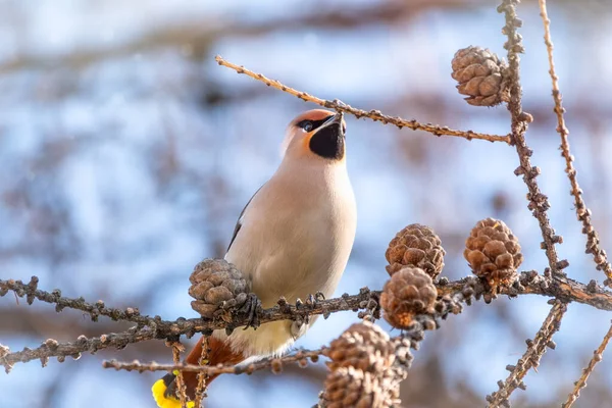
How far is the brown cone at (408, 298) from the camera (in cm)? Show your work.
Endpoints: (407, 266), (407, 329)
True size ≈ 3.0 cm
Size in pixels = 329 - 266 = 63 px
Focal length ≈ 10460 px
Distance = focal length · true size / size in pixels = 10460 · 3.0 / 63 = 498.1 cm
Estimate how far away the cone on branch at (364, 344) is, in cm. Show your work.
Endpoints: (328, 349), (394, 349)
True size ≈ 3.1 cm
Size in pixels = 394 - 328 = 66 px
Distance = focal length · true size / size in pixels = 10460 · 3.1 / 66 = 491.3 cm
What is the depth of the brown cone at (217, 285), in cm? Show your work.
Endpoints: (188, 290), (247, 290)
True size ≈ 2.9 cm
Size in pixels = 247 - 188 = 59 px
Distance = focal length · true size / size in pixels = 10460 · 2.9 / 59 = 514.1 cm
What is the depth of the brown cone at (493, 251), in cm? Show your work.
Endpoints: (472, 228), (514, 279)
True size ≈ 3.2 cm
Size in pixels = √((514 - 472)² + (279 - 228)²) = 66 px
Distance = focal length · true size / size in pixels = 10460 · 3.2 / 66 = 507.2 cm
